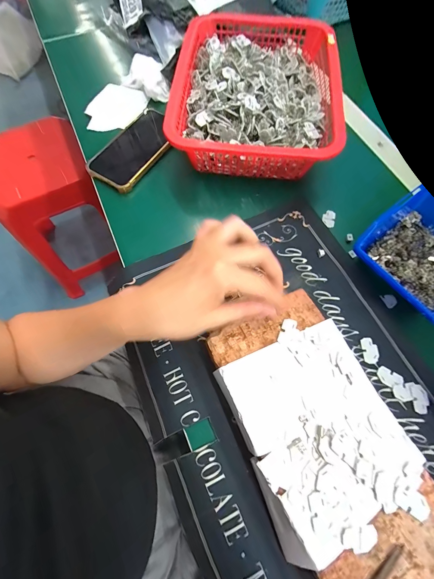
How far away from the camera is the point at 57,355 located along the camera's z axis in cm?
25.9

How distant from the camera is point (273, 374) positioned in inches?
8.86

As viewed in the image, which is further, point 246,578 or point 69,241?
point 69,241

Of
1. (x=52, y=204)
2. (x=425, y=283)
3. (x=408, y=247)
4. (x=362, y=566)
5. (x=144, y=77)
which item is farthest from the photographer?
(x=52, y=204)

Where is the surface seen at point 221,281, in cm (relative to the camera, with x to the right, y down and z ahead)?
(0.4, -0.6, 18.8)

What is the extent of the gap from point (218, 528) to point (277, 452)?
9.4 centimetres

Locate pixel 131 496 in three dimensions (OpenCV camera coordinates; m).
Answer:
(-0.091, 0.221, 0.278)

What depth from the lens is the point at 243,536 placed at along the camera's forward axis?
0.728ft

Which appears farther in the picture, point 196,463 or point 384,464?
point 196,463

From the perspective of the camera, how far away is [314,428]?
0.21 m

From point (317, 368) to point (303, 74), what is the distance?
0.43 metres

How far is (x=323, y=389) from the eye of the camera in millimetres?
221

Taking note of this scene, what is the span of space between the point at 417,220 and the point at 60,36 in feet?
2.33

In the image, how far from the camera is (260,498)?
22.9 cm

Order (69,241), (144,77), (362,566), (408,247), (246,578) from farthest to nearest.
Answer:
(69,241) > (144,77) > (408,247) > (246,578) > (362,566)

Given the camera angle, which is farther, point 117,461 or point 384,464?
point 117,461

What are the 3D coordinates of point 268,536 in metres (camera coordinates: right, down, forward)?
(0.043, 0.209, 0.220)

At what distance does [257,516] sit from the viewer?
0.23 m

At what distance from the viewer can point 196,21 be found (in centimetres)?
39.0

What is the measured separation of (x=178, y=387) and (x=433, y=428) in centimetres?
25.2

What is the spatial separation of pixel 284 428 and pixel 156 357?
0.14 m

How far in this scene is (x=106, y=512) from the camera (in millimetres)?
261

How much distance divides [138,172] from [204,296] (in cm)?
26.6
